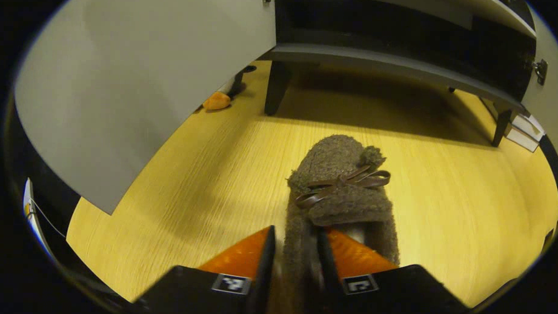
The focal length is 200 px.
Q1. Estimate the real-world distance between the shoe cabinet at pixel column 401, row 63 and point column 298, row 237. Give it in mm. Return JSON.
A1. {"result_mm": 228}

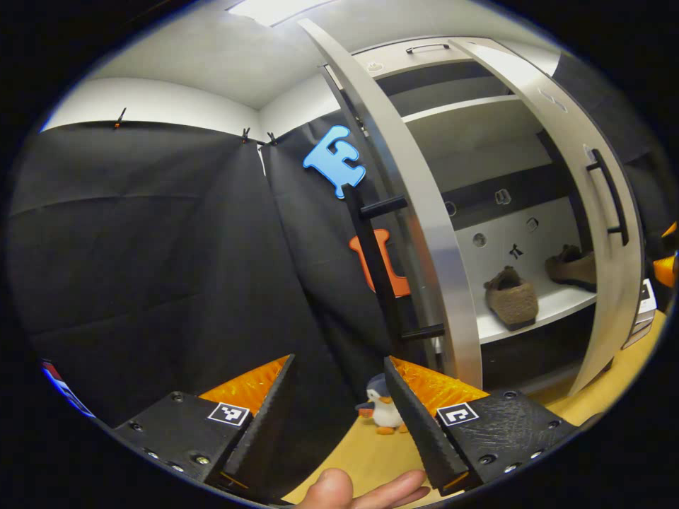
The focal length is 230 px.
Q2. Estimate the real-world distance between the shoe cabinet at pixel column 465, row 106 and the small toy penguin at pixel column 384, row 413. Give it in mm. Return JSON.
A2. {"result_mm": 787}

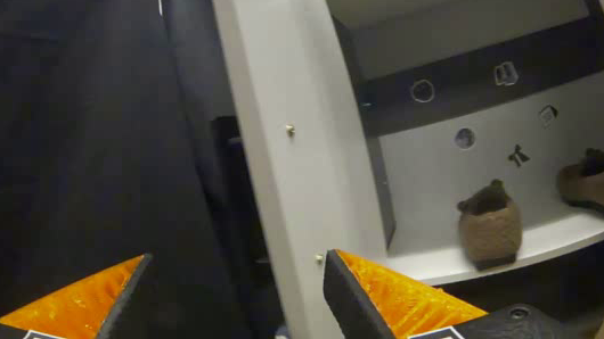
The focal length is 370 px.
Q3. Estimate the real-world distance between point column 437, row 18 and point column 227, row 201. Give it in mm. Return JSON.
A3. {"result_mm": 752}

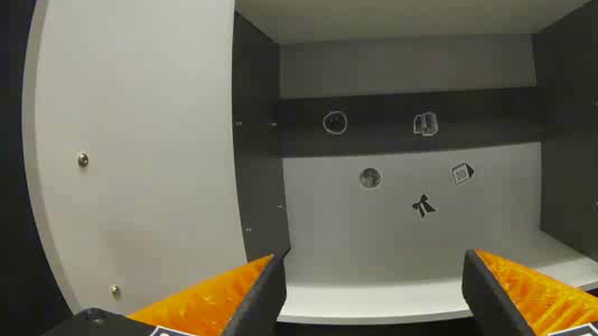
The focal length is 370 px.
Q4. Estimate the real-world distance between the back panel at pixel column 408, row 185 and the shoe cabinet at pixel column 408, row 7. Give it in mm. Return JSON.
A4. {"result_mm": 349}

